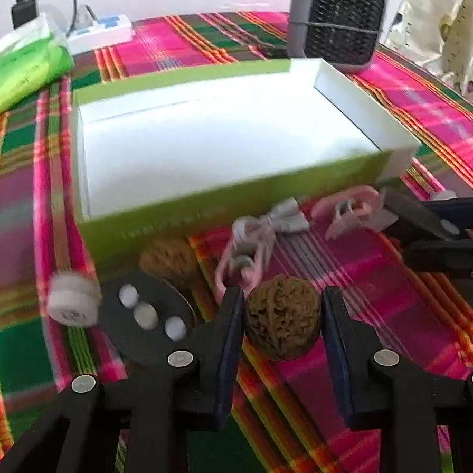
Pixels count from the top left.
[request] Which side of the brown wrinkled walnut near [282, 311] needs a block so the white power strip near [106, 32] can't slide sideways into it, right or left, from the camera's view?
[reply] Left.
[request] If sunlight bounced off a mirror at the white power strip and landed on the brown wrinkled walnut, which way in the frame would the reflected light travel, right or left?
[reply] Right.
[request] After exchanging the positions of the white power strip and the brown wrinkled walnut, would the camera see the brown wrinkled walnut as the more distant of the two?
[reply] Yes.
